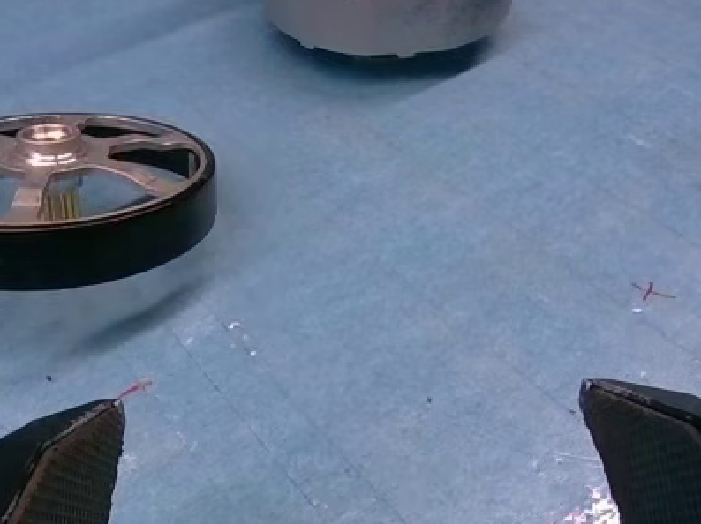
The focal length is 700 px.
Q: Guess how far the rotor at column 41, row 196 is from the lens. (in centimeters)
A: That's 17.4 centimeters.
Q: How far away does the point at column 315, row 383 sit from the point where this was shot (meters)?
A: It's roughly 0.172 meters from the lens.
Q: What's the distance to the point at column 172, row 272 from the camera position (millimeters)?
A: 196 millimeters, roughly.
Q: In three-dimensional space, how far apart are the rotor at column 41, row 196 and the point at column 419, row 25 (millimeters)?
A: Best guess: 148 millimeters.
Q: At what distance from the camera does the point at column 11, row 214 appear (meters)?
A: It's 0.166 meters away.
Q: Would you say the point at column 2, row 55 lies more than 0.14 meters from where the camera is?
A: yes
